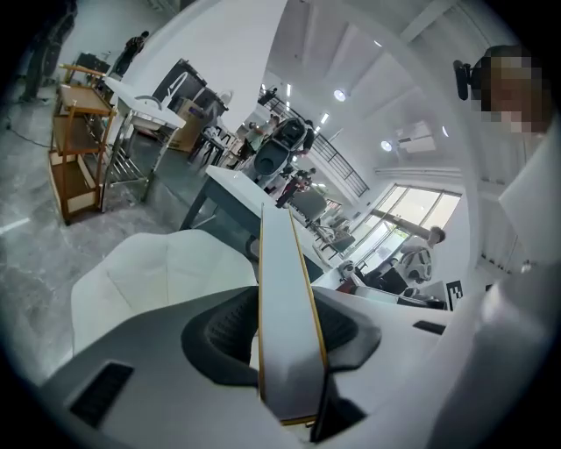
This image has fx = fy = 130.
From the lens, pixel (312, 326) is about 0.06m away.
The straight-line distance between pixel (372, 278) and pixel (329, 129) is 6.45m.
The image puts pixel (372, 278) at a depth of 2.10m.
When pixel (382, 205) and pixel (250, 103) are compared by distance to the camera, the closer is pixel (250, 103).
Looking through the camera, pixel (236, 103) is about 2.83m away.
